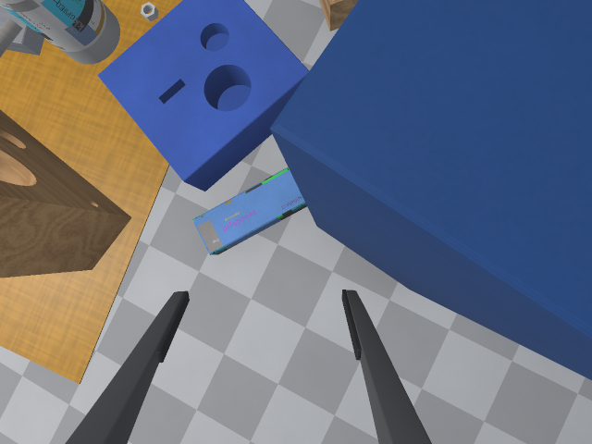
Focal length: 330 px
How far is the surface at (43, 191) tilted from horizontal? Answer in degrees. 90
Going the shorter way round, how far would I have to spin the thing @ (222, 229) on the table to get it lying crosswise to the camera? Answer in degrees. 28
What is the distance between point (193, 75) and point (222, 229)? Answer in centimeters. 9
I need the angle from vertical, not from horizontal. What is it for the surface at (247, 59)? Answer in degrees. 90
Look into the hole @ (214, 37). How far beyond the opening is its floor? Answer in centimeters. 1
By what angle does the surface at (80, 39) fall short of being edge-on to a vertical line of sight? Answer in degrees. 0
